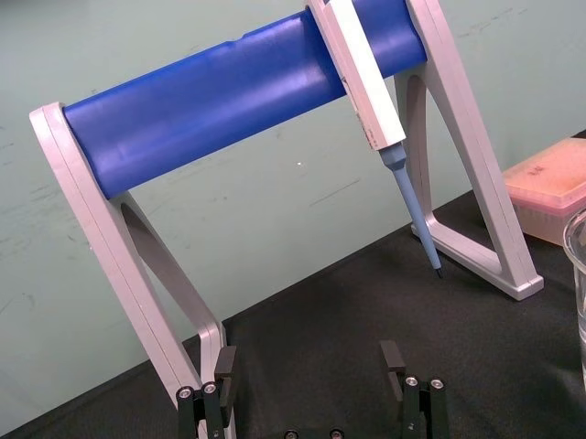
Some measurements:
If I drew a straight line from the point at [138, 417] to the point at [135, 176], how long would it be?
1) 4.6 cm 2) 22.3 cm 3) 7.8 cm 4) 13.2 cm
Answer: 2
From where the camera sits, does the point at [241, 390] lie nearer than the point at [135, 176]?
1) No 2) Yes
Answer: 1
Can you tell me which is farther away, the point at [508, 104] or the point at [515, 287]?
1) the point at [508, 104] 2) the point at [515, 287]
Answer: 1
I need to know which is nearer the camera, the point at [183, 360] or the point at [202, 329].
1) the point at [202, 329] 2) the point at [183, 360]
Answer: 2
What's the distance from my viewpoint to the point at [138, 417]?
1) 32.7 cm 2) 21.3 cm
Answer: 1
